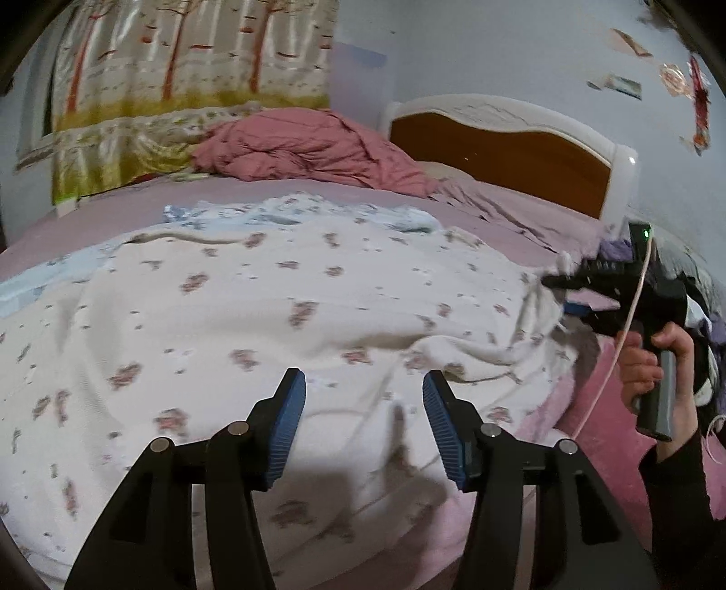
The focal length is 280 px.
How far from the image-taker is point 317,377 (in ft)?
0.546

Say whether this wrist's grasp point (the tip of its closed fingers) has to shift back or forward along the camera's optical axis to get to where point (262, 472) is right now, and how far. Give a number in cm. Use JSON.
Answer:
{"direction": "back", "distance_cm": 6.8}

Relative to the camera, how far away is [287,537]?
0.294 ft

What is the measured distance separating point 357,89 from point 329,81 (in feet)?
0.654

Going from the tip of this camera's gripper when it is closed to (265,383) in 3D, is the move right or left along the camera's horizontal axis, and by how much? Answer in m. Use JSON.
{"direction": "left", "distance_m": 0.056}

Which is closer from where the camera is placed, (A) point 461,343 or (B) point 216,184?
(A) point 461,343

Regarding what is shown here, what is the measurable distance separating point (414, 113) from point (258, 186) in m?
1.102

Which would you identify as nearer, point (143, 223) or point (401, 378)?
point (401, 378)

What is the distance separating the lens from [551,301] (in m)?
0.260

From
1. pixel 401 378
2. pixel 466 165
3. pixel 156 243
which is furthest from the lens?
pixel 466 165

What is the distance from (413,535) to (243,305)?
17.4 cm

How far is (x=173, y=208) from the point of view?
1.580 ft

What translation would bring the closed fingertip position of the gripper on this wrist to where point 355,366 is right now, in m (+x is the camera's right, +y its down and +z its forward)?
(-0.003, 0.006, 0.048)

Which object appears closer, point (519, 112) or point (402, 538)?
point (402, 538)

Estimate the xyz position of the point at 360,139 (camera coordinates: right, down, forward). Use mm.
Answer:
(-7, -654, 974)

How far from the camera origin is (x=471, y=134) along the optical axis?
1100 mm

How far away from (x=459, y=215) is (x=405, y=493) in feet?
2.525

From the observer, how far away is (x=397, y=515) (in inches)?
4.21

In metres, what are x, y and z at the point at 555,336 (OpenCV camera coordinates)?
(0.218, 0.036, 0.258)

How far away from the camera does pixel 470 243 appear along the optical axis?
1.388 feet

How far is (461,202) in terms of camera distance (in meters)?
0.848

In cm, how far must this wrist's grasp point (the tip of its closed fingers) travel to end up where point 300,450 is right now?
5.0

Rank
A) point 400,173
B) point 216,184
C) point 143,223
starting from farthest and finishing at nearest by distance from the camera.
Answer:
point 400,173 → point 216,184 → point 143,223

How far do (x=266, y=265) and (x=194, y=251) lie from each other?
0.073 meters

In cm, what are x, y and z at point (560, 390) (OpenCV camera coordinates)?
(18.0, 7.9, 19.8)

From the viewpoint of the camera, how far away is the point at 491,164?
106.8 cm

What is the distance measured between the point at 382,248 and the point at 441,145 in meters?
1.273
